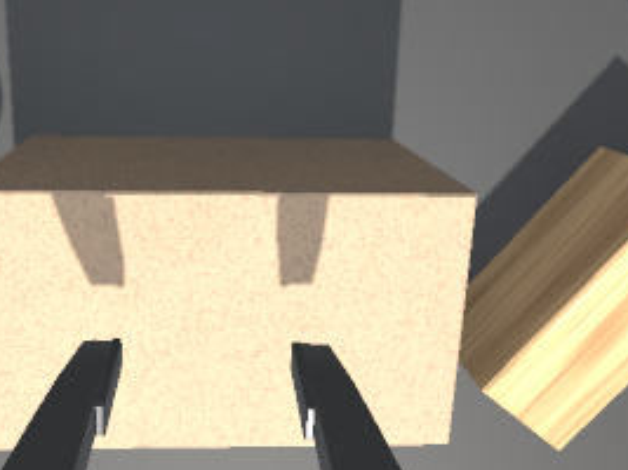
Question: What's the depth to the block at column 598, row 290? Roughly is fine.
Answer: 0.24 metres.

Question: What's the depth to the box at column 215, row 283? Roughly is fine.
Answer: 0.19 metres.

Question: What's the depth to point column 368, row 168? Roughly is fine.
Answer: 0.22 metres.

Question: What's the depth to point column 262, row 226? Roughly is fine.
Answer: 0.18 metres.

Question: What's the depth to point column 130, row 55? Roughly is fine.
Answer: 0.24 metres.

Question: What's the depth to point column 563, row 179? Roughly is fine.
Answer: 0.29 metres.

